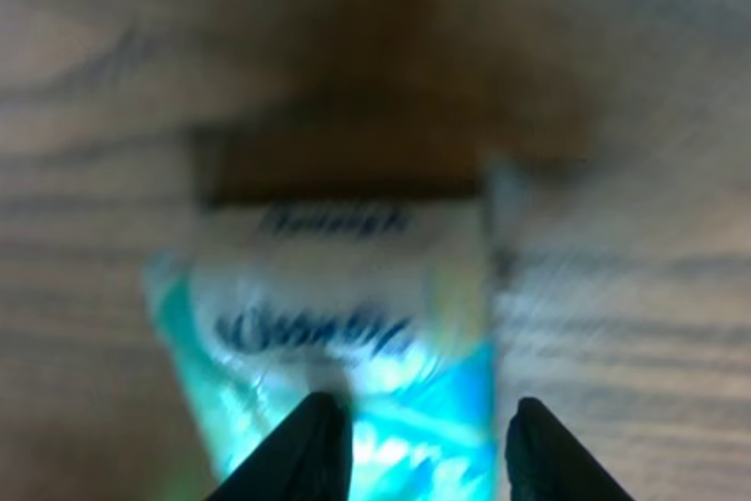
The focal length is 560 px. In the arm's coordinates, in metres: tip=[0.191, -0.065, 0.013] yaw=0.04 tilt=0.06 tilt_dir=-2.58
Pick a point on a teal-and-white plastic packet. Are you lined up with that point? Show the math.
Teal-and-white plastic packet: pixel (320, 296)
Spot straight below the gripper: (417, 424)
Gap right in the picture ~ -0.015 m
Gap up in the picture ~ 0.024 m
Picture right, in the arm's axes = (cos(yaw), sin(yaw)) = (cos(0.04), sin(0.04)) = (0.999, 0.040)
Picture up, in the arm's axes = (-sin(yaw), cos(yaw)) = (-0.040, 0.999)
Move = gap right * picture right + gap up * picture up = -0.015 * (0.999, 0.040) + 0.024 * (-0.040, 0.999) = (-0.016, 0.023) m
Goal = tip + move = (0.191, -0.065) + (-0.016, 0.023) = (0.175, -0.042) m
Length of the move = sqrt((-0.016)**2 + 0.023**2) = 0.028 m
Lined up (within 0.02 m)? 0.028 >= 0.02, so no
